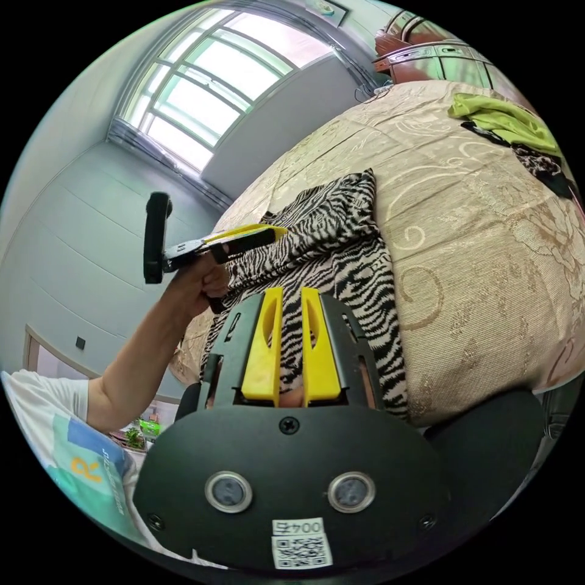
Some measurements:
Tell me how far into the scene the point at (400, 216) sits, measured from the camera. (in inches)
about 10.7 inches
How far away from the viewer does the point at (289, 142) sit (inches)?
about 68.3 inches
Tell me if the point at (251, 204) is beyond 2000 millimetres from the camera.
no
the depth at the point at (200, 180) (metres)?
about 2.303 metres
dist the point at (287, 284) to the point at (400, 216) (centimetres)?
about 28.9 centimetres
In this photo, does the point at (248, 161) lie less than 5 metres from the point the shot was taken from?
yes
